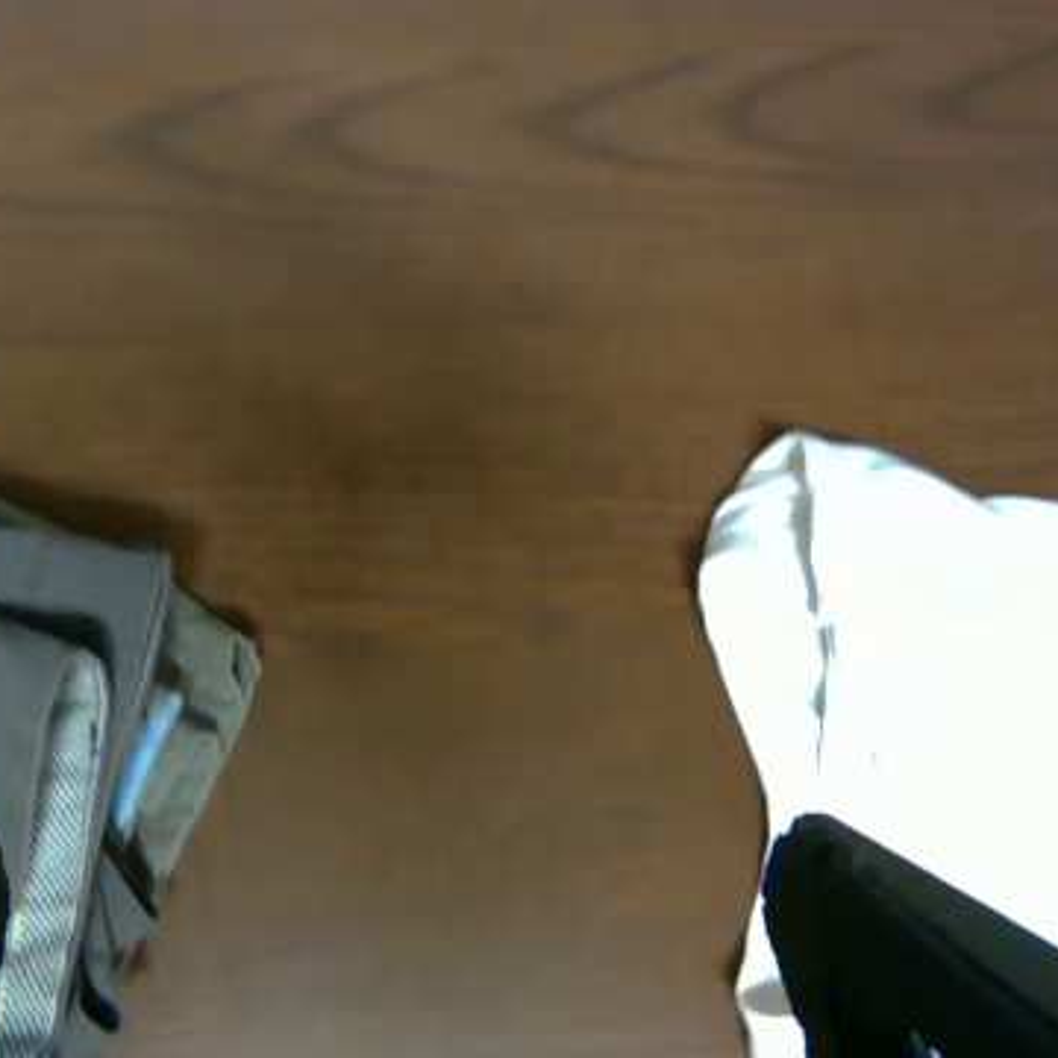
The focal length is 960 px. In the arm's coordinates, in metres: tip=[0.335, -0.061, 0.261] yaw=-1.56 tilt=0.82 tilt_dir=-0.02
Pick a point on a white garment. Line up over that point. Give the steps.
White garment: pixel (1024, 680)
Where the gripper would land: (360, 882)
Gap right in the image ≈ 0.258 m
Gap up in the image ≈ 0.074 m
Image right, in the arm's axes = (cos(yaw), sin(yaw)) = (cos(-1.56), sin(-1.56)) = (0.011, -1.000)
Image up, in the arm's axes = (-sin(yaw), cos(yaw)) = (1.000, 0.011)
Move = gap right * image right + gap up * image up = 0.258 * (0.011, -1.000) + 0.074 * (1.000, 0.011) = (0.077, -0.257) m
New position = tip + move = (0.335, -0.061) + (0.077, -0.257) = (0.412, -0.318) m
Length of the move = sqrt(0.077^2 + (-0.257)^2) = 0.268 m
Already lined up (within 0.02 m)? 0.268 >= 0.02, so no
